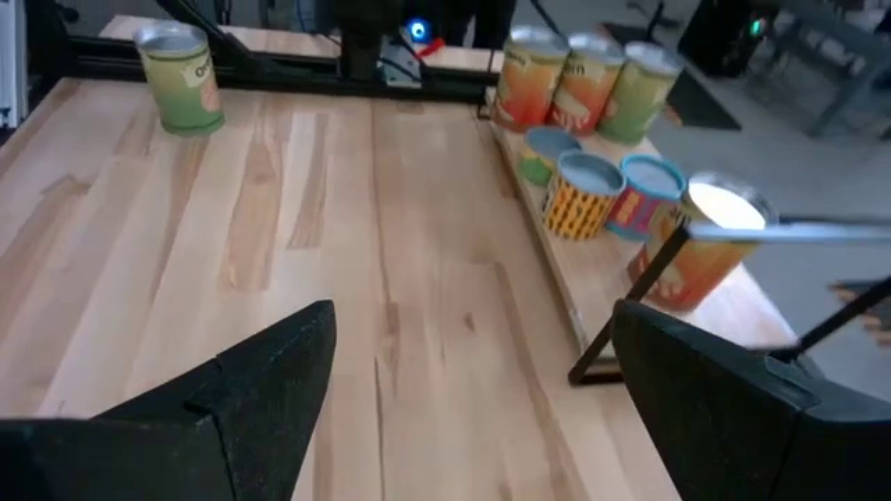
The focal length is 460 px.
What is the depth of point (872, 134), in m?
2.801
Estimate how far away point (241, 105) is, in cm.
57.4
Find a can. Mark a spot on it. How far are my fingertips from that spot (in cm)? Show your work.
Where the fingertips would meet: at (485, 325), depth ≈ 10.9 cm
Can: at (171, 42), depth ≈ 46.2 cm
Forward = object depth − fingertip depth = 46.2 − 10.9 = 35.3 cm
Right of the fingertips ≈ -28.8 cm
Down from the fingertips ≈ -23.0 cm
Distance = √(forward² + right² + down²) = √(35.3² + (-28.8)² + (-23.0)²) = 51.0 cm
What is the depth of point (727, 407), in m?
0.070
